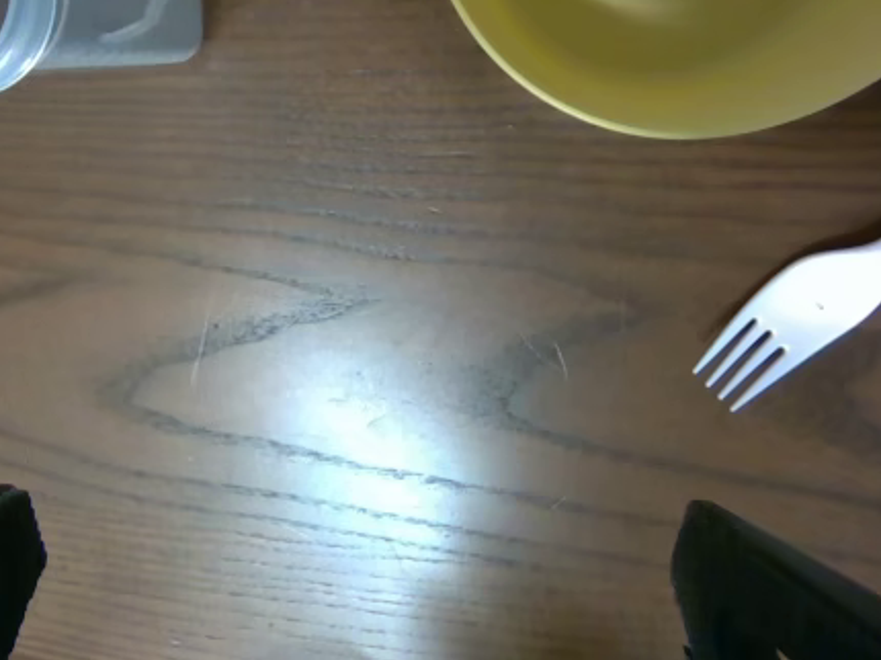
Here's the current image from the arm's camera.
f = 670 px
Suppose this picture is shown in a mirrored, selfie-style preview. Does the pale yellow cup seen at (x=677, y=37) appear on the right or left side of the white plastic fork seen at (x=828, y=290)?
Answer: right
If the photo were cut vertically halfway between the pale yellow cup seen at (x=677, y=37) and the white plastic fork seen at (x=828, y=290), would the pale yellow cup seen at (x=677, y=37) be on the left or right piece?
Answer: left
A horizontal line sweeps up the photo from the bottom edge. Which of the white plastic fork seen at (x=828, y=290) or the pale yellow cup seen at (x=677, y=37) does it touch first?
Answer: the white plastic fork
